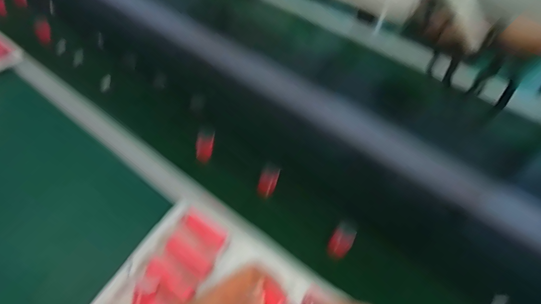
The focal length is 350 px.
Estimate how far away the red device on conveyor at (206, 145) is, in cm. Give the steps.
Endpoints: (207, 127), (201, 162)
Actual size: about 6.9 cm
Apparent size = sqrt((207 - 201)^2 + (162 - 127)^2) = 36 px
Depth = focal length * actual size / apparent size = 350 * 6.9 / 36 = 67.1 cm
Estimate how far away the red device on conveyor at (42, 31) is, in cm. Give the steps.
Endpoints: (42, 18), (44, 45)
Actual size: about 6.8 cm
Apparent size = sqrt((44 - 42)^2 + (45 - 18)^2) = 27 px
Depth = focal length * actual size / apparent size = 350 * 6.8 / 27 = 88.1 cm
